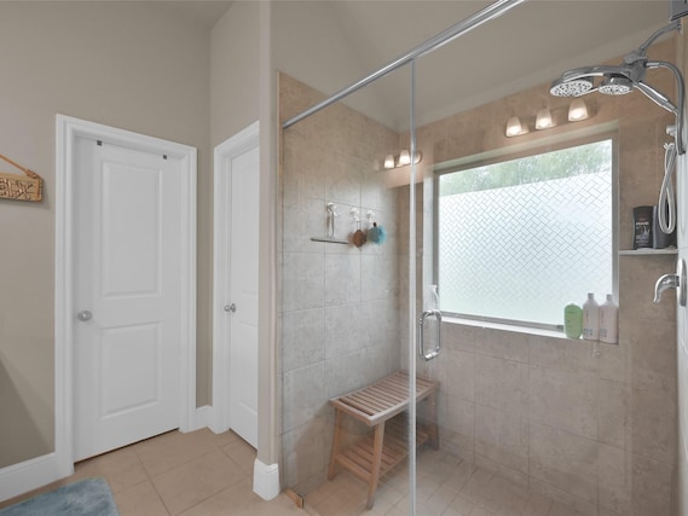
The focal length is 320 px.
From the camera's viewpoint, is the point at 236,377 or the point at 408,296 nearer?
the point at 408,296

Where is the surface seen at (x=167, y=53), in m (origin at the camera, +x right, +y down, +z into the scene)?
(-1.24, -1.44, 2.30)

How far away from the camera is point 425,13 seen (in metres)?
1.74

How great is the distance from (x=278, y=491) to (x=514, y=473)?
117 centimetres

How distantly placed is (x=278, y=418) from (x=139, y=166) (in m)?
1.87

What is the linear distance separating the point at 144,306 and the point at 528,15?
272cm

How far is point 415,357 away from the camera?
1.49m

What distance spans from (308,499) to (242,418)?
0.81 meters

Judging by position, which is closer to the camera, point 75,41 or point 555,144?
point 555,144

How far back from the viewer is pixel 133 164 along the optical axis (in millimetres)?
2193

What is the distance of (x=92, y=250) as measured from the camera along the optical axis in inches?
80.5

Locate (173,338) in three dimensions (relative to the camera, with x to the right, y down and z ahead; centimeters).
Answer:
(-122, 58, 235)

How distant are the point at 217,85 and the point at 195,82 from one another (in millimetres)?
159

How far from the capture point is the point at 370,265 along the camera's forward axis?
164cm

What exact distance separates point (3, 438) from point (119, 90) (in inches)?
81.6

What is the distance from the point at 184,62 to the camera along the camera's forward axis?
2379 millimetres

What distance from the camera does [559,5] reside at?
1.40 metres

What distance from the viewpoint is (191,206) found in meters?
2.37

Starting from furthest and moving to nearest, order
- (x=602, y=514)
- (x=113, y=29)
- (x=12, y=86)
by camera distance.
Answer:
(x=113, y=29), (x=12, y=86), (x=602, y=514)

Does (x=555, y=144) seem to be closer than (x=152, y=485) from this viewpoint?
Yes

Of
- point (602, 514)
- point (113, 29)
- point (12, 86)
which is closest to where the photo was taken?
point (602, 514)

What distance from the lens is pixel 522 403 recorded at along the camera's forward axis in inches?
55.9

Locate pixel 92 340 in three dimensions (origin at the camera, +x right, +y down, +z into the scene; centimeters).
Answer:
(-157, 52, 205)
